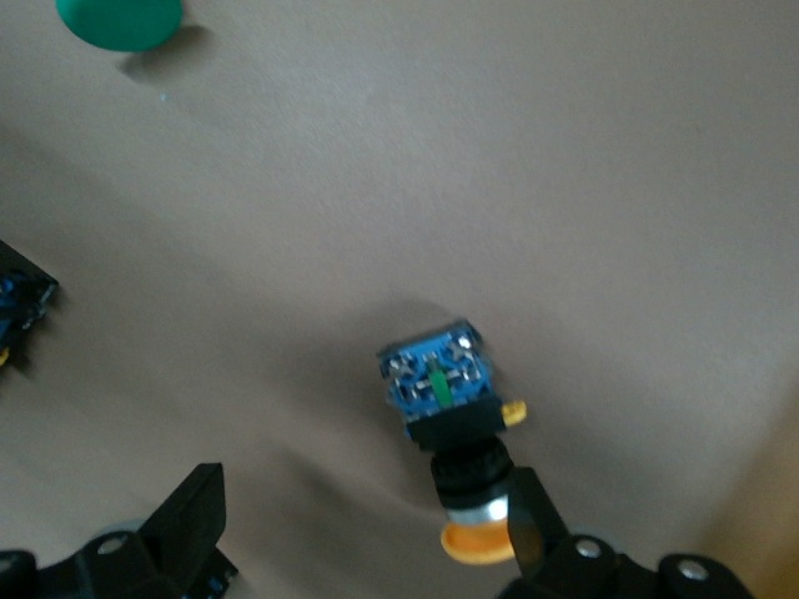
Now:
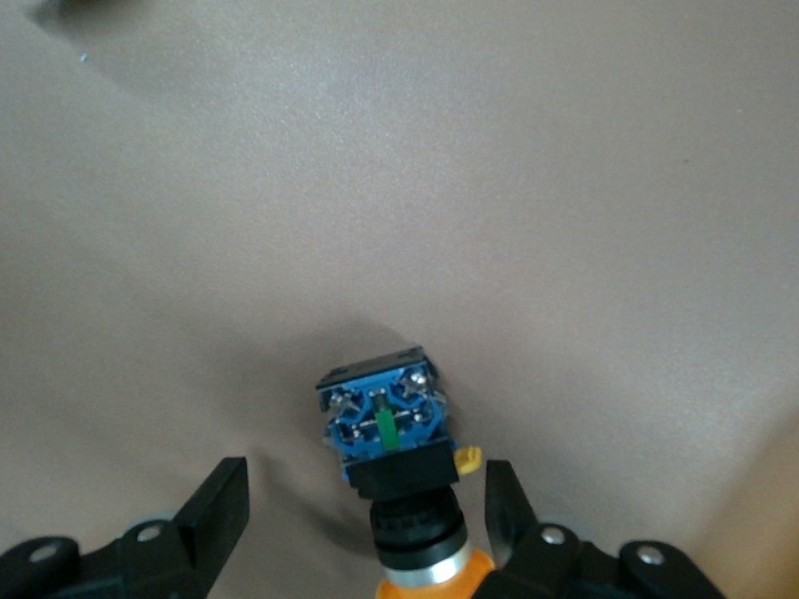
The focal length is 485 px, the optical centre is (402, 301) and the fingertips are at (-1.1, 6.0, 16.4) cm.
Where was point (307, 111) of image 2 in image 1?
[351, 121]
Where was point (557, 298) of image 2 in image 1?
[586, 267]
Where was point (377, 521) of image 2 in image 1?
[437, 469]
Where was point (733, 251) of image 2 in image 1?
[752, 208]
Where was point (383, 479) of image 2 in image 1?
[439, 432]
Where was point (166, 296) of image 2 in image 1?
[242, 291]
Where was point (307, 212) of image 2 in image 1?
[357, 209]
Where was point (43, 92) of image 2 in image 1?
[133, 130]
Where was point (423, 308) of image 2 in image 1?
[465, 284]
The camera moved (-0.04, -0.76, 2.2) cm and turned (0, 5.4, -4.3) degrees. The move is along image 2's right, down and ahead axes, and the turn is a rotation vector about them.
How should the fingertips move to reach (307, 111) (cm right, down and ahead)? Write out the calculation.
Match in image 1: (351, 121)
Lens distortion: small
Corrected for the turn = (351, 121) rotated by (0, -5.4, 4.3) degrees = (318, 114)
Parallax in x = 318 − 307 = 11 px
Pixels from centre = 318 − 402 = -84 px
Depth = (focal length × move right − pixels from centre × move ahead) / parallax = (485 × (-0.04) − (-84) × 2.2) / 11 = (-19.4 − (-184.8)) / 11 = 165.4 / 11 = 15.0 cm
Right of the camera = (x − centre x) × depth / focal length = (307 − 402) × 15.0 / 485 = -2.9 cm
Down from the camera = (y − centre y) × depth / focal length = (111 − 301) × 15.0 / 485 = -5.9 cm
From the fingertips = (right, down, depth) − fingertips = (-2.9, -5.9, 15.0) − (-1.1, 6.0, 16.4) = (-1.8, -11.9, -1.4) cm
Between the fingers? no
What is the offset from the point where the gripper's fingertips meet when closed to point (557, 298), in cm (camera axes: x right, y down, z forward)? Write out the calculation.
Match in image 1: (586, 267)
Lens distortion: small
Corrected for the turn = (586, 267) rotated by (0, -5.4, 4.3) degrees = (537, 280)
Parallax in x = 537 − 557 = -20 px
Pixels from centre = 537 − 402 = 135 px
Depth = (focal length × move right − pixels from centre × move ahead) / parallax = (485 × (-0.04) − 135 × 2.2) / (-20) = (-19.4 − 297) / (-20) = -316.4 / (-20) = 15.8 cm
Right of the camera = (x − centre x) × depth / focal length = (557 − 402) × 15.8 / 485 = 5.0 cm
Down from the camera = (y − centre y) × depth / focal length = (298 − 301) × 15.8 / 485 = -0.1 cm
From the fingertips = (right, down, depth) − fingertips = (5.0, -0.1, 15.8) − (-1.1, 6.0, 16.4) = (6.1, -6.1, -0.6) cm
Between the fingers? no
